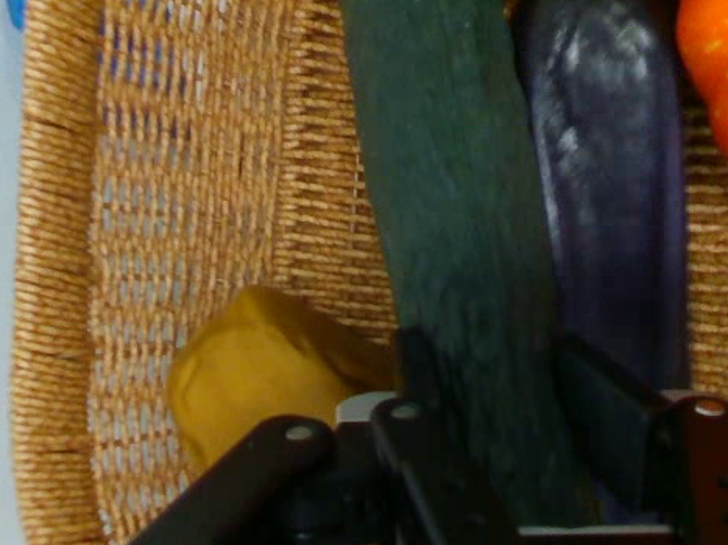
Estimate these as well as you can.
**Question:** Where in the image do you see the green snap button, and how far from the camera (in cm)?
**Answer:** No green snap button in this image.

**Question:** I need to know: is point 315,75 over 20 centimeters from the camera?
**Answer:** Yes.

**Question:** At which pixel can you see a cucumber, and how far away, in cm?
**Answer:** 441,181, 20.0 centimeters

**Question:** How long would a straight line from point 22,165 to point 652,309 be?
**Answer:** 17.1 centimeters.

